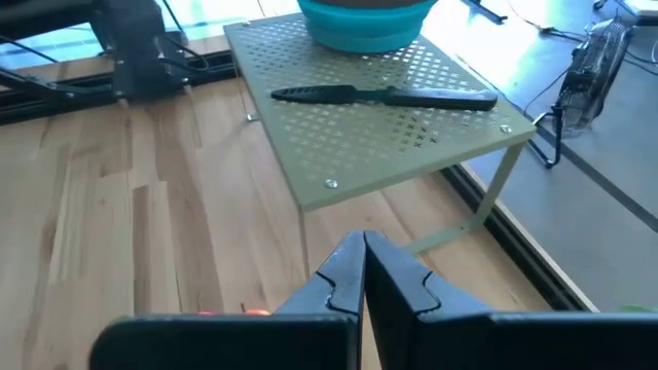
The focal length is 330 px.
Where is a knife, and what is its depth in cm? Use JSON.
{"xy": [339, 94], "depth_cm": 32.8}
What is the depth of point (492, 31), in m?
2.611
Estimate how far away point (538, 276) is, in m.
0.361
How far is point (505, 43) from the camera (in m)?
2.481
